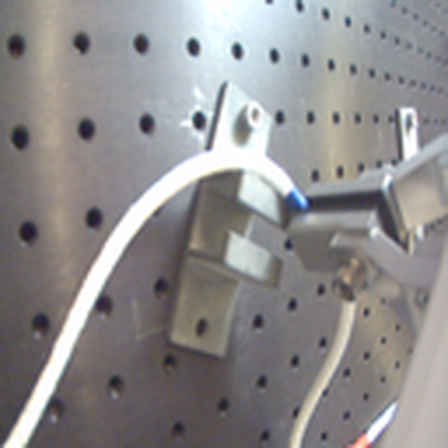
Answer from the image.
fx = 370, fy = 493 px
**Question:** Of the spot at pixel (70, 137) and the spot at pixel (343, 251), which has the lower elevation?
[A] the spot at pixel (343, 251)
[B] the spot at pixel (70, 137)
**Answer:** [B]

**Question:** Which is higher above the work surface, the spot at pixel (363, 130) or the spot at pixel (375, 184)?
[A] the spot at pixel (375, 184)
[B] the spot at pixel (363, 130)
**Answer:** [A]

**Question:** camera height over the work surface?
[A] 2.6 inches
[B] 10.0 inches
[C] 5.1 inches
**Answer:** [C]

